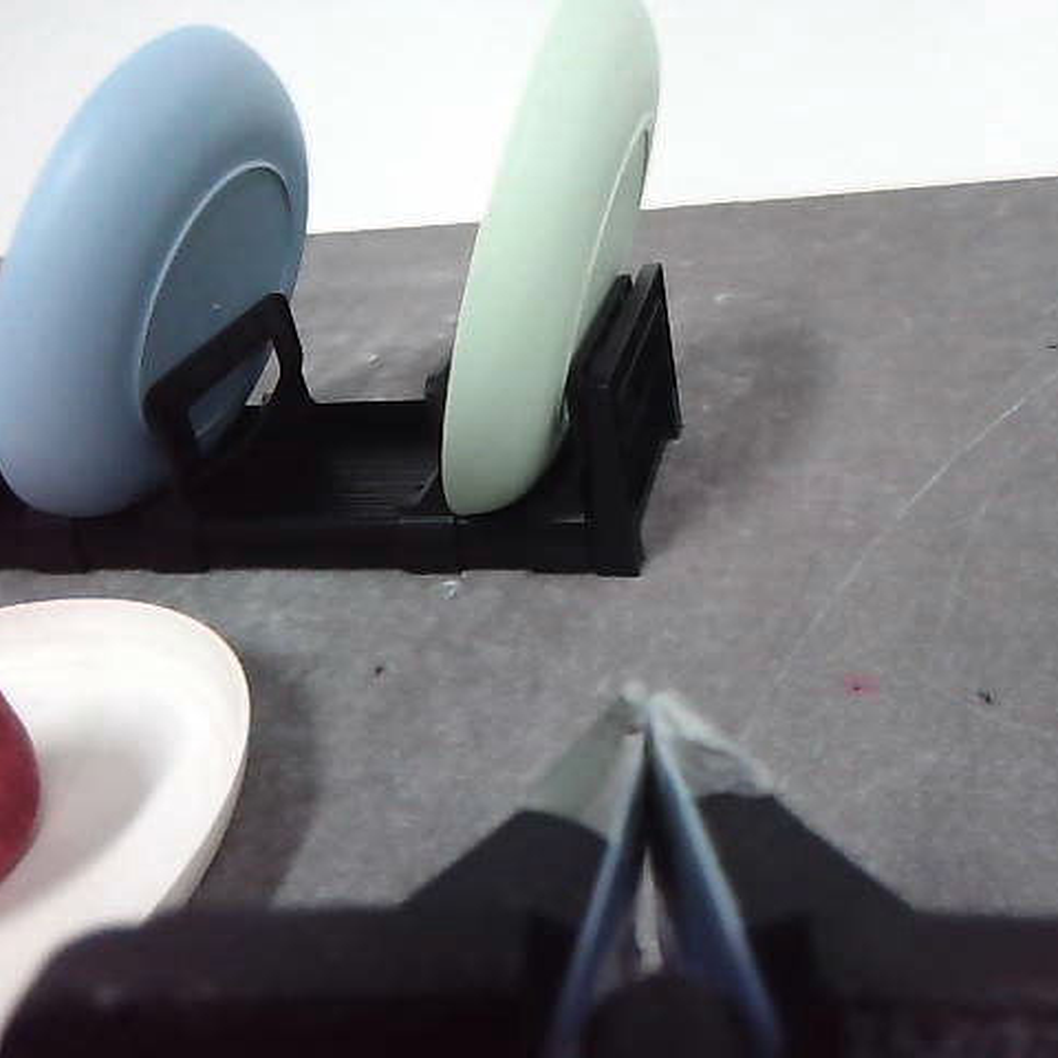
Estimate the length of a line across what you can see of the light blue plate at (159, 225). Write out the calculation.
Physical size ~ 17.8 cm
Opposite edges: (0, 471), (272, 72)
Size in the image = sqrt((272 - 0)**2 + (471 - 72)**2) = 483 px
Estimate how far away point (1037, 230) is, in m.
0.61
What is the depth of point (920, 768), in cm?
27.4
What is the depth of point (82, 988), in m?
0.05
